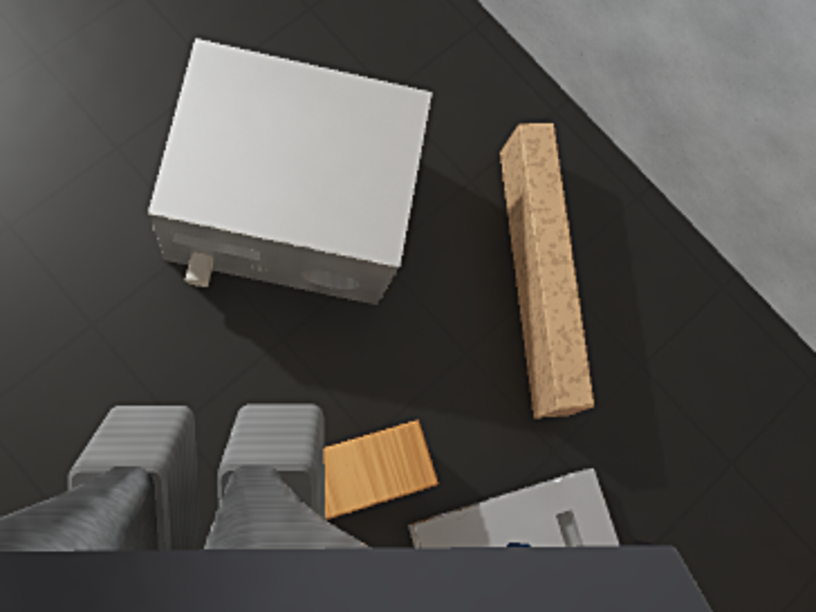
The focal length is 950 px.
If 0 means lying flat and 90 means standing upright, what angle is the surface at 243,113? 0 deg
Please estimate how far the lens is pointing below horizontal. 74 deg
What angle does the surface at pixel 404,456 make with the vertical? 90 deg
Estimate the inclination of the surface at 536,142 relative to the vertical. 89 deg
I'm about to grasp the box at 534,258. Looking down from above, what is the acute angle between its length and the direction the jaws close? 86 deg
